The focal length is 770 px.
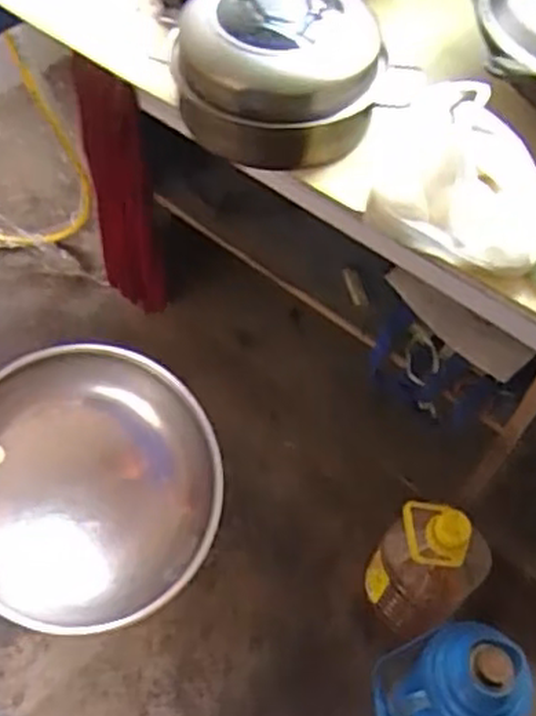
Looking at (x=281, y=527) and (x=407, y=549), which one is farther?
(x=281, y=527)

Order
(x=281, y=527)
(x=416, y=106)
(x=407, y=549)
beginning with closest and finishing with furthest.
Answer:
(x=416, y=106), (x=407, y=549), (x=281, y=527)

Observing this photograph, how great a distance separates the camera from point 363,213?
0.888 metres

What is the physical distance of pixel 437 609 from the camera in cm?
125.9

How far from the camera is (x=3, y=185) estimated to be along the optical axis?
178.4 cm

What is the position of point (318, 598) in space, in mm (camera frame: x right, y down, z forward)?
(88, 413, 1365)

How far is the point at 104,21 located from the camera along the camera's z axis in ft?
3.523

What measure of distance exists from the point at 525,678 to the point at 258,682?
47.3cm

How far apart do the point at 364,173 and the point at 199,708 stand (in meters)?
0.885

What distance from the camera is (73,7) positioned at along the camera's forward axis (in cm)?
110.2

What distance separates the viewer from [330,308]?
1.190m

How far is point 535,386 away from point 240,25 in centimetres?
59.4

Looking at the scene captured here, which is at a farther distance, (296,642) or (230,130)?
(296,642)

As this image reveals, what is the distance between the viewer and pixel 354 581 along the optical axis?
4.473 feet

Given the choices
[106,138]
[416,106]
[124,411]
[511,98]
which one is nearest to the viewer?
[124,411]

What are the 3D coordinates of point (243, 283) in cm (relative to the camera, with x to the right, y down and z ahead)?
(-4.9, -14.6, 149.5)

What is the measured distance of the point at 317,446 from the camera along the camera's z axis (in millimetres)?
1486

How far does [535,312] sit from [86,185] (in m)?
0.967

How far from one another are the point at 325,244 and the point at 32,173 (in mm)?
934

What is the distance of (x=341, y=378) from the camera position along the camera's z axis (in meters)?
1.496

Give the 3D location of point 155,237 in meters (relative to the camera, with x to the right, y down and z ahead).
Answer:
(-0.213, -0.227, 1.435)

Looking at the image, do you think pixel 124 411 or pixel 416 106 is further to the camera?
pixel 416 106

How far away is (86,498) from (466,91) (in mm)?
646
